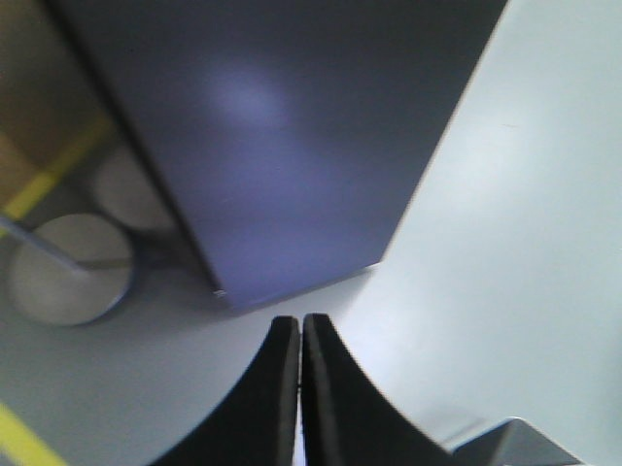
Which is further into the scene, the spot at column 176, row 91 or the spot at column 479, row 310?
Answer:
spot at column 479, row 310
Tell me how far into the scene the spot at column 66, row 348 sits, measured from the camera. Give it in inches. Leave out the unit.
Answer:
42.8
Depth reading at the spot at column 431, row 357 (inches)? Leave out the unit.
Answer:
43.6
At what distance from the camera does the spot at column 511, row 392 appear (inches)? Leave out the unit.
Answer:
41.4
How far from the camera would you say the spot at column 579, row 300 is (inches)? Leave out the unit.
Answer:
43.2
